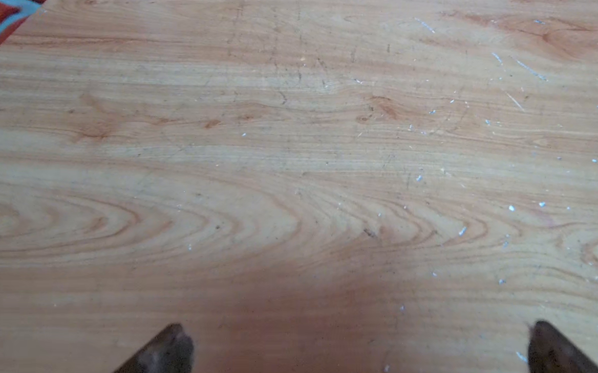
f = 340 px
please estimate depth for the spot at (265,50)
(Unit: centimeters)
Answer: ~26.5 cm.
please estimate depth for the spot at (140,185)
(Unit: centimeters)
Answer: ~21.4 cm.
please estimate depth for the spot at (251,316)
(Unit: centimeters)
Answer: ~17.2 cm.
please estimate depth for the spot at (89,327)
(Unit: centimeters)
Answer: ~17.9 cm.
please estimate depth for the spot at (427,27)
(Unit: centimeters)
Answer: ~26.6 cm.
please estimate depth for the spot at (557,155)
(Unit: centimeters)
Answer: ~19.3 cm.
